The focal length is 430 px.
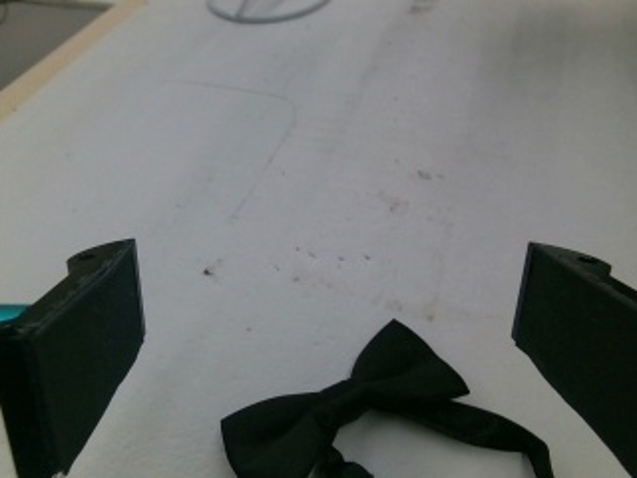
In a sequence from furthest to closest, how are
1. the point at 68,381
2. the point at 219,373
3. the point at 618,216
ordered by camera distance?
the point at 618,216
the point at 219,373
the point at 68,381

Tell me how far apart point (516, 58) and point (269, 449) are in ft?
1.122

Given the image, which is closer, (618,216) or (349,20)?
(618,216)

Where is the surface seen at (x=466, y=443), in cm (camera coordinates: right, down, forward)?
(6.0, 8.4, 18.1)

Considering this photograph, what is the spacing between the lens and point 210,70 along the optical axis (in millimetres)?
369

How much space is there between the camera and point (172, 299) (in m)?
0.229

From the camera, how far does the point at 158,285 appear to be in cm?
23.5

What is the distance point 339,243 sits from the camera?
248 mm

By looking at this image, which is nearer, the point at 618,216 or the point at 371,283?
the point at 371,283

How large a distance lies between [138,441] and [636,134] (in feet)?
1.125

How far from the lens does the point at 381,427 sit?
7.38 inches

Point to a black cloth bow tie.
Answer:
(355, 405)

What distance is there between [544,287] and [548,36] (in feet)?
1.227

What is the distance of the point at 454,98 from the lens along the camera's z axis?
1.069ft

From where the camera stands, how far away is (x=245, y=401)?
0.195 metres

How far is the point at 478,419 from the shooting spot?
0.182 meters

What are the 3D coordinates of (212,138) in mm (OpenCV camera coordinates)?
(-79, -74, 312)

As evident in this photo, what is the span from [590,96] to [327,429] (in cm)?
29.8
